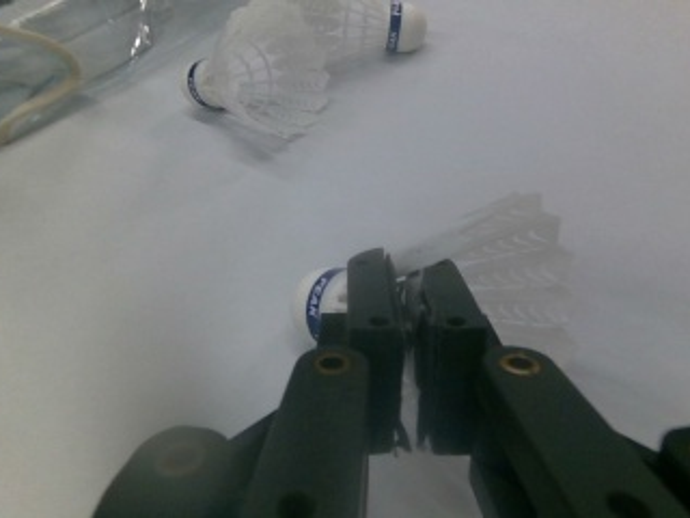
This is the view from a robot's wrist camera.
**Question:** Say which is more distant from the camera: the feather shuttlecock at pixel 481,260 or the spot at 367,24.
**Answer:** The spot at 367,24.

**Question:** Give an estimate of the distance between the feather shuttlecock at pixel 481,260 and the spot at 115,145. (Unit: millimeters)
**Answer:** About 215 mm.

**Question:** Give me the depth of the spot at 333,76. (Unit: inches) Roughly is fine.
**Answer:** About 11 in.

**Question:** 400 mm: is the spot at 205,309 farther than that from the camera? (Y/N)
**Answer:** N.

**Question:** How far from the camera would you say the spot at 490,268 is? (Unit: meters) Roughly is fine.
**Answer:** About 0.15 m.

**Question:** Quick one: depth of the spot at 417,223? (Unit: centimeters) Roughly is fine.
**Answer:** About 19 cm.

